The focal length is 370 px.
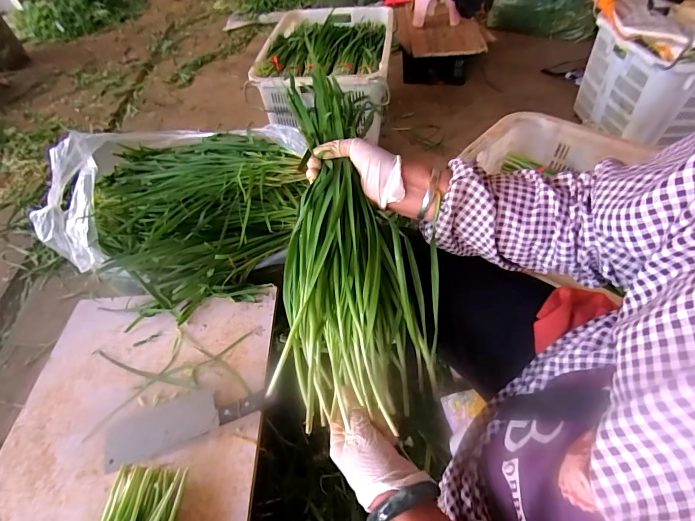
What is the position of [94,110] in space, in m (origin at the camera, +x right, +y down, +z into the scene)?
(-1.439, -0.856, 2.103)

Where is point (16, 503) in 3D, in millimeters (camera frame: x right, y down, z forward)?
(-469, 345, 525)

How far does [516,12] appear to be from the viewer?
2.163m

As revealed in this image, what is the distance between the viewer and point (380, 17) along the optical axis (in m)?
1.676

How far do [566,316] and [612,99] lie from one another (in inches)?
52.38

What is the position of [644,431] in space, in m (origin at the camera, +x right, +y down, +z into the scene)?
(0.162, 0.093, 0.202)

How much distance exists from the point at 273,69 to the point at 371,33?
47.8 cm

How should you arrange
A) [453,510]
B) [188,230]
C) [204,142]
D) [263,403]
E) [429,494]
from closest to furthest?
1. [429,494]
2. [453,510]
3. [263,403]
4. [188,230]
5. [204,142]

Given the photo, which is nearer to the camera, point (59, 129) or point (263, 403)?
point (263, 403)

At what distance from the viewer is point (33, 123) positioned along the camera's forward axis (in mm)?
2099

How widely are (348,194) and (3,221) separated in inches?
68.80

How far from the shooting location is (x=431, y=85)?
6.261 feet

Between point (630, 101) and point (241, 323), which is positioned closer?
point (241, 323)

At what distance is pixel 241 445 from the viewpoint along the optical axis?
53.7 cm

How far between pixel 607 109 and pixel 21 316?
84.32 inches

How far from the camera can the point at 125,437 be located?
1.857ft

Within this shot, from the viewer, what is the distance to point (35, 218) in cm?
72.4

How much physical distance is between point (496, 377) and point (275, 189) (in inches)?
22.66

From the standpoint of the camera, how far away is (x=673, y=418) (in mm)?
191

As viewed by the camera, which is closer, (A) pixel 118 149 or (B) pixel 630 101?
(A) pixel 118 149

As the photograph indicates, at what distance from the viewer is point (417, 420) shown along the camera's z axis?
0.692m

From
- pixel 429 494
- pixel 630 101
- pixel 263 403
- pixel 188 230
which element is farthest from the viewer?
pixel 630 101

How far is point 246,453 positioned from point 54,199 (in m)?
0.634
